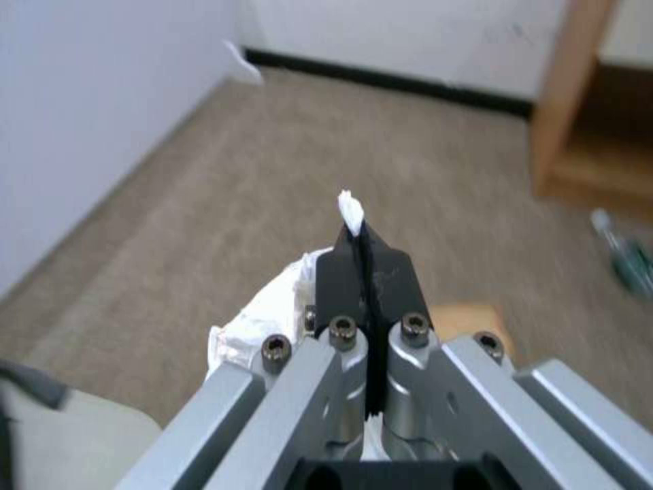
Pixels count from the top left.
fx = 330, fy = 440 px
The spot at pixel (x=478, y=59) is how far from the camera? 1042 mm
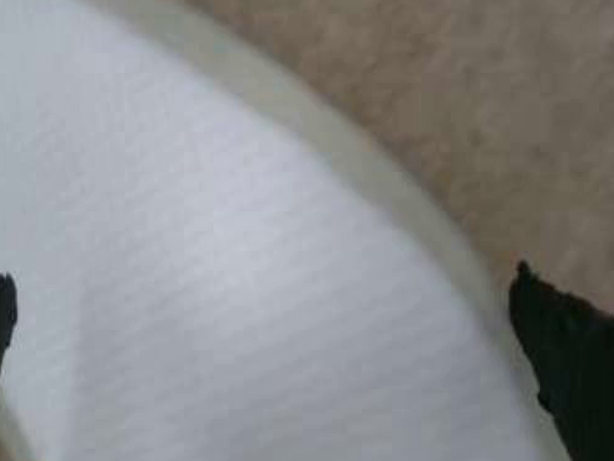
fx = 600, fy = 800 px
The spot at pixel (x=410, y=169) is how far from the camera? 164 mm
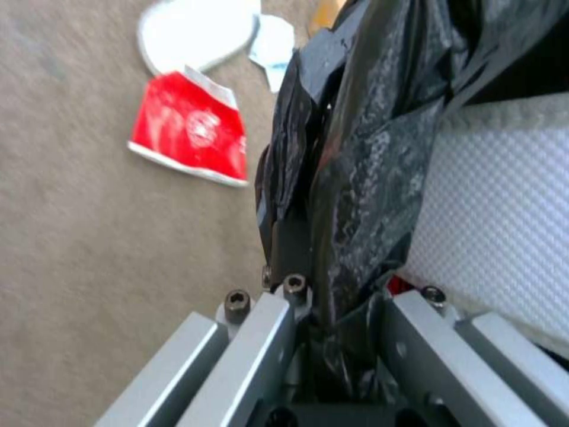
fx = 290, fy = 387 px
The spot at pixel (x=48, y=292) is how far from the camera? 304 mm
